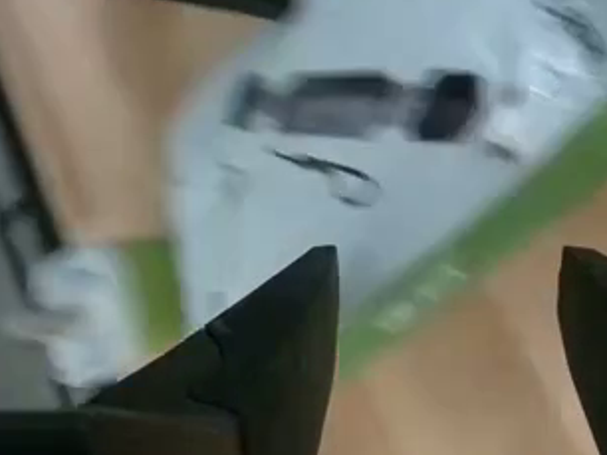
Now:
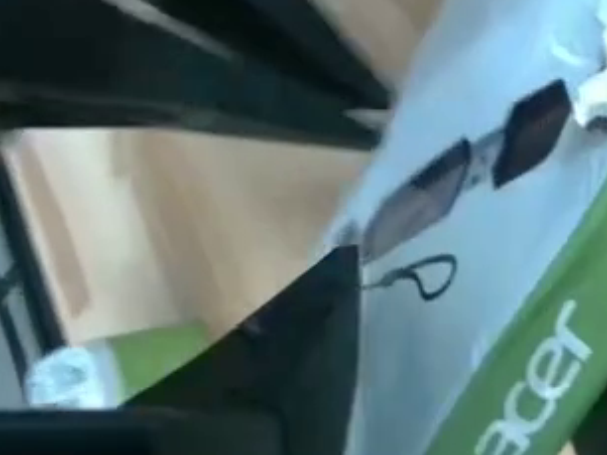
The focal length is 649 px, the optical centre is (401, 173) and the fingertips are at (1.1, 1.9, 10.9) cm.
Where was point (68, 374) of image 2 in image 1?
[73, 273]
